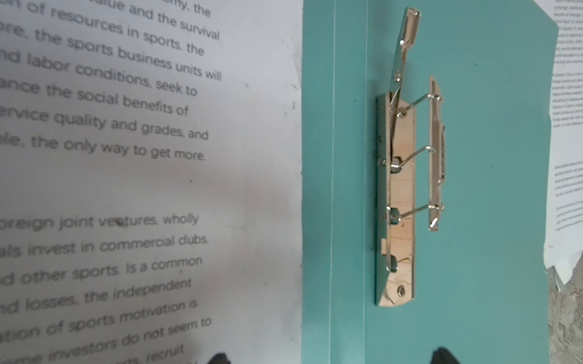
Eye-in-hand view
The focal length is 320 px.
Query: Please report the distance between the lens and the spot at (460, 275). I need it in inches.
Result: Its depth is about 7.2 inches.
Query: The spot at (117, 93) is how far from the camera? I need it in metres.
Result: Roughly 0.097 metres from the viewpoint.
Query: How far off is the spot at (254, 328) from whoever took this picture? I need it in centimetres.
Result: Around 11.5 centimetres.
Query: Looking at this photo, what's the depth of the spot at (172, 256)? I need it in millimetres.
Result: The depth is 104 millimetres.
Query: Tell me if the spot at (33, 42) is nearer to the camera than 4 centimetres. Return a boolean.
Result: False
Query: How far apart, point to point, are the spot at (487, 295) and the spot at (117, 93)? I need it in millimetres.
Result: Around 229 millimetres.
